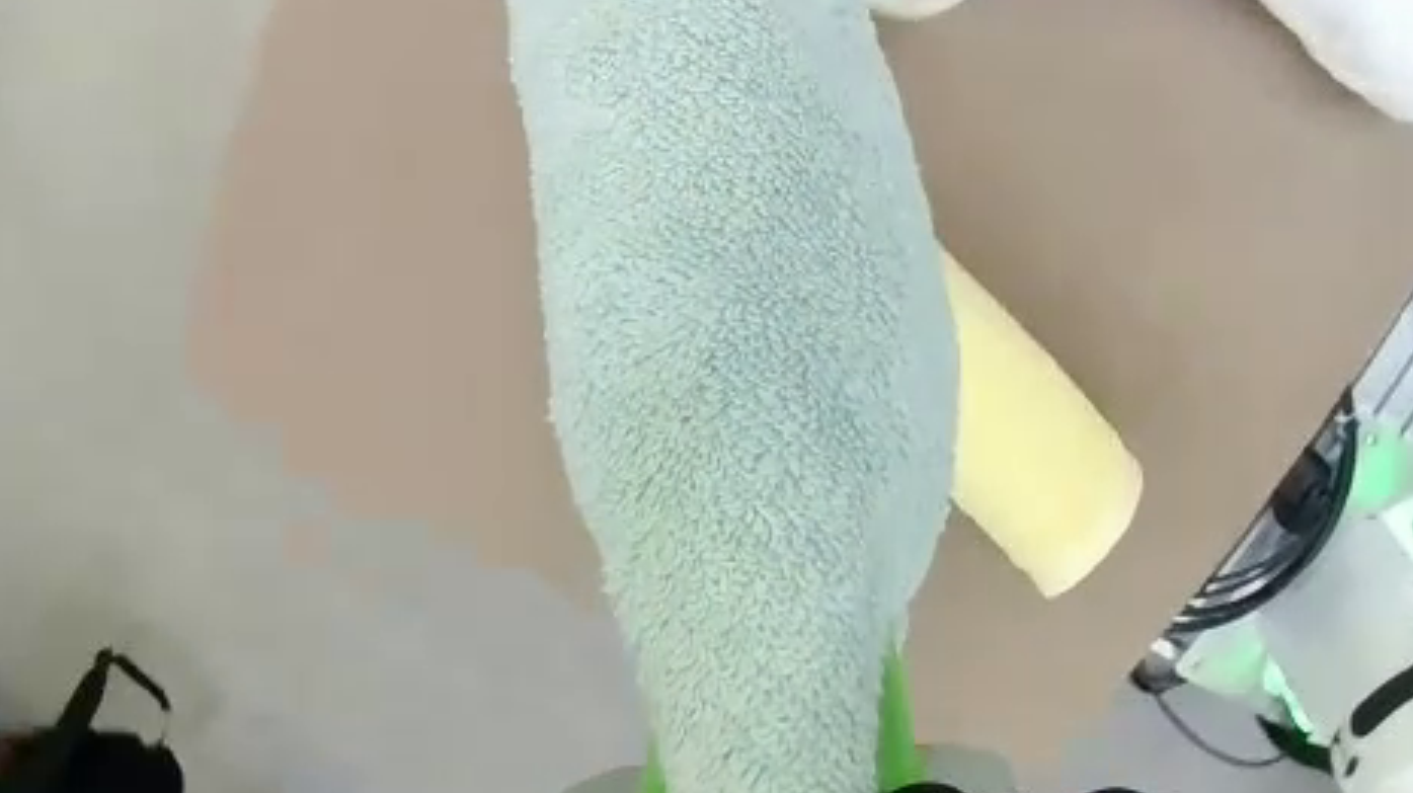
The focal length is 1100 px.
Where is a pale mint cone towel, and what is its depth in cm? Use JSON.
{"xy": [736, 405], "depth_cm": 12.7}
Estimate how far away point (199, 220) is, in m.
1.559
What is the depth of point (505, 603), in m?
1.744
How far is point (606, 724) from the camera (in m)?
1.813
